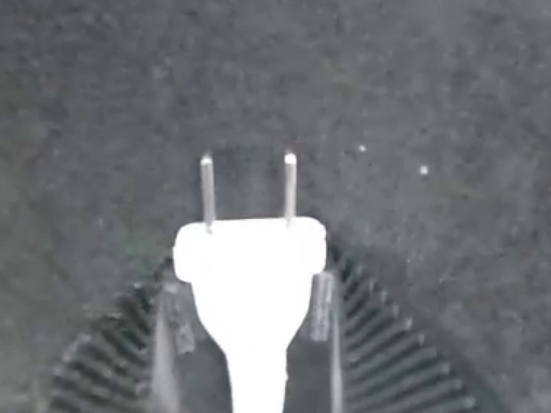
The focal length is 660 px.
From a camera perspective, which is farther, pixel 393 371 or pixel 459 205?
pixel 459 205

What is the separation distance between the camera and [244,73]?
0.346 ft

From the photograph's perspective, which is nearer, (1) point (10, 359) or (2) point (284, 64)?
(2) point (284, 64)

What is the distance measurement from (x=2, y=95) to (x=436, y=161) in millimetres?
72

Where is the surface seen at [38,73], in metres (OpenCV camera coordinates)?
(-0.037, -0.021, 0.104)

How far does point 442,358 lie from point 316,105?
1.73 inches

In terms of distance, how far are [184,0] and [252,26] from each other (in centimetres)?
1.1

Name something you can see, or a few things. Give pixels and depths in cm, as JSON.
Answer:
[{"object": "white two-prong plug", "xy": [247, 298], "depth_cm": 10.8}]

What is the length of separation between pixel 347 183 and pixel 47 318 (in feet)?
0.20

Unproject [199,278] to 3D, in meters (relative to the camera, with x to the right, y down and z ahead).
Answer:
(-0.012, 0.011, 0.108)

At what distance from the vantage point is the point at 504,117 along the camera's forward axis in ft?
0.36

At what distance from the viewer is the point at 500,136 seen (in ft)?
0.37

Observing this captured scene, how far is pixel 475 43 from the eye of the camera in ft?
0.34

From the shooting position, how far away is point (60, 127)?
0.11 m

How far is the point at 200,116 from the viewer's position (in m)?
0.11

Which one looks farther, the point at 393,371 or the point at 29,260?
the point at 29,260

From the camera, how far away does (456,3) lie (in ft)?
0.34

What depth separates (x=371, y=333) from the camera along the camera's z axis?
10.0 cm
